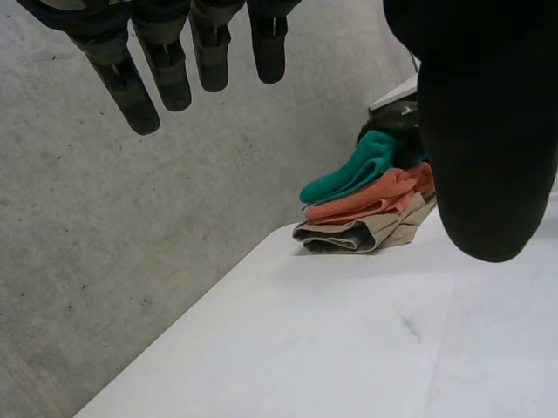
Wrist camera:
1. Which lies at a shorter distance from the camera: the spot at (336, 144) or the green cloth at (362, 170)? Answer in a sentence.
Between the green cloth at (362, 170) and the spot at (336, 144), the nearer to the camera turns out to be the green cloth at (362, 170).
2. If you stretched a string from the green cloth at (362, 170) straight to the spot at (290, 158), how long would it be? Round it. Answer in a sentence.
The spot at (290, 158) lies at a distance from the green cloth at (362, 170) of about 59 centimetres.
3. nearer the camera? the spot at (290, 158) or the spot at (256, 281)
Answer in a sentence.
Out of the spot at (290, 158) and the spot at (256, 281), closest to the camera is the spot at (256, 281).
4. Tell me the distance between the camera and the spot at (26, 191). Round it. Answer in a sentence.
The spot at (26, 191) is at a depth of 57 centimetres.
